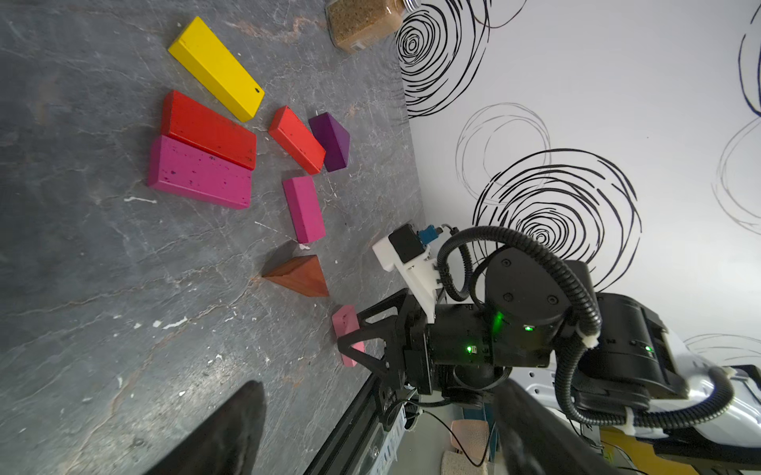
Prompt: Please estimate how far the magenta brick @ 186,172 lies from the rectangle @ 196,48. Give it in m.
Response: approx 0.084 metres

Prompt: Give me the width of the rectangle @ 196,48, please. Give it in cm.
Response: Close to 3.2 centimetres.

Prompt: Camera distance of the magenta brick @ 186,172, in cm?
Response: It's about 16.9 centimetres away.

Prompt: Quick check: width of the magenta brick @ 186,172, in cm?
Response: Just about 3.0 centimetres.

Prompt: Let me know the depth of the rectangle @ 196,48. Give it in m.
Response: It's about 0.183 metres away.

